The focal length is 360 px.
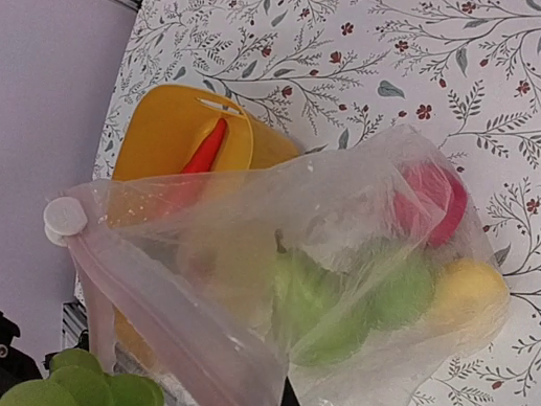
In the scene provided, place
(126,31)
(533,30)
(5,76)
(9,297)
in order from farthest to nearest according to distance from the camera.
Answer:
(126,31)
(9,297)
(5,76)
(533,30)

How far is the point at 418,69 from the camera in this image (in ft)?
1.097

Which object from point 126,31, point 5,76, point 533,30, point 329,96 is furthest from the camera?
point 126,31

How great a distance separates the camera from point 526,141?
10.62 inches

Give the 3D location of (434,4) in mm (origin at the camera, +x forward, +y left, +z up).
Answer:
(323, -183, 217)

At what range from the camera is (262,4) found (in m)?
0.461

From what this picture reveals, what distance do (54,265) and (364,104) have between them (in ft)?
2.367

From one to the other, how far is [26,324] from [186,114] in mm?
634

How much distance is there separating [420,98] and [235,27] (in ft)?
0.978

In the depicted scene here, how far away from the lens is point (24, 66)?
1.808 ft

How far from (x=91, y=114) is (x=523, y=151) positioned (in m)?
0.774

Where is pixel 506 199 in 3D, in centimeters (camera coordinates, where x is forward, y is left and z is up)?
(27.9, -21.7, 0.2)

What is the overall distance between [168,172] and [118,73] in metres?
0.343

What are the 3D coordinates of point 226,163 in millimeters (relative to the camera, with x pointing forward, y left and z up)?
(463, 57, 51)

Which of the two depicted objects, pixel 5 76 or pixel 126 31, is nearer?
pixel 5 76

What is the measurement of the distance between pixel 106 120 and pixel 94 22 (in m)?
0.229

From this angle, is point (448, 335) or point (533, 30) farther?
point (533, 30)

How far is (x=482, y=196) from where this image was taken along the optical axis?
0.293 m

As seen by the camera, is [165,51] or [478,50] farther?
[165,51]

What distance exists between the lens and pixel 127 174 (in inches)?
17.16

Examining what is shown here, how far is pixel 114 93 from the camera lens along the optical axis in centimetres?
66.7

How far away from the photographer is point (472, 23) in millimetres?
300

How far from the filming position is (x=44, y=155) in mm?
635
